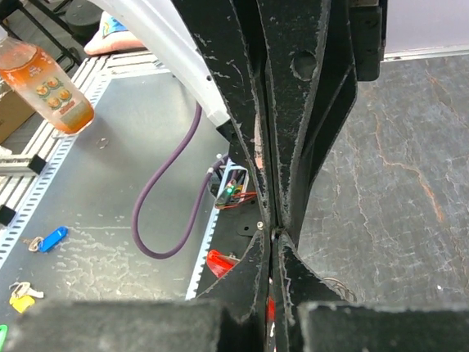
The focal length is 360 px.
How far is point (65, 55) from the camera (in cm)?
235.9
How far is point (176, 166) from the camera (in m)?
0.564
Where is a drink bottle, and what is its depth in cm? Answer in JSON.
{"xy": [41, 78], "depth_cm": 57.5}
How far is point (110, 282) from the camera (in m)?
0.478
